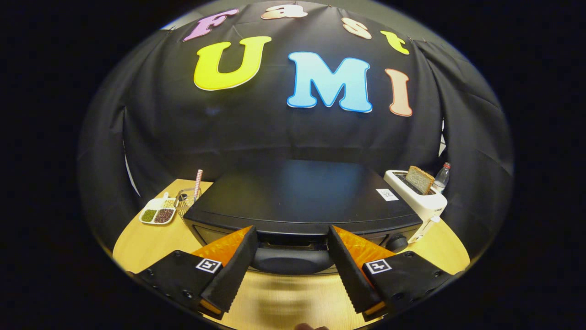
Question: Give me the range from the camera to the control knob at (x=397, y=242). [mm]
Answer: Looks like 140 mm.

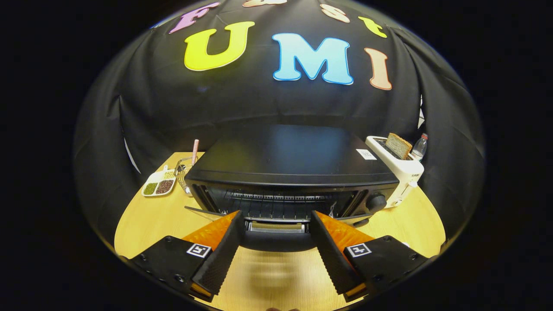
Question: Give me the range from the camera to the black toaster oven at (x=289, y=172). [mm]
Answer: Looks like 179 mm.

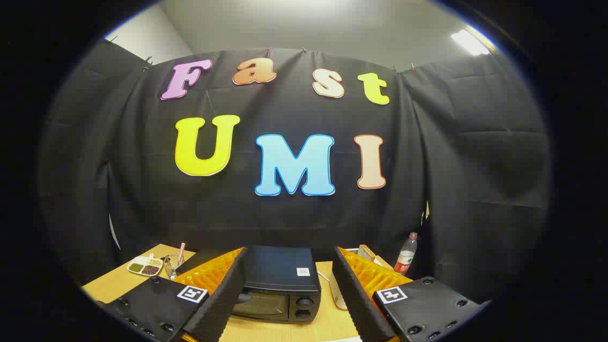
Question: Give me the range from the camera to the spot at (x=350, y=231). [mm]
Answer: Looks like 769 mm.

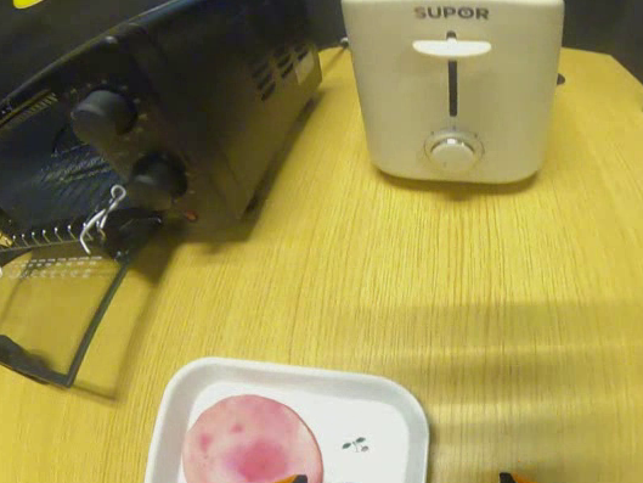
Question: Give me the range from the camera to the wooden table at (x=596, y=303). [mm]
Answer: Looks like 183 mm.

